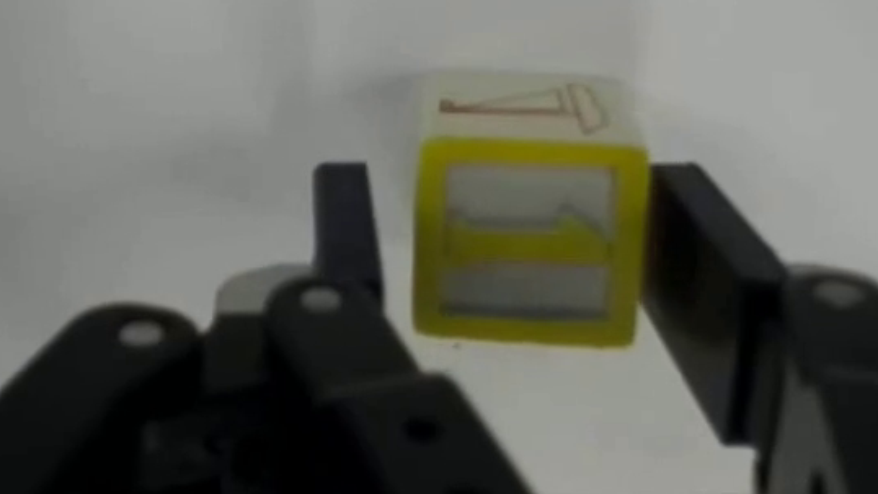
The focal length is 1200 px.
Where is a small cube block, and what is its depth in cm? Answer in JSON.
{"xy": [531, 243], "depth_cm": 15.8}
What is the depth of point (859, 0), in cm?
17.4
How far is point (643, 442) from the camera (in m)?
0.199
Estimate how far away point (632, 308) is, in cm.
15.9
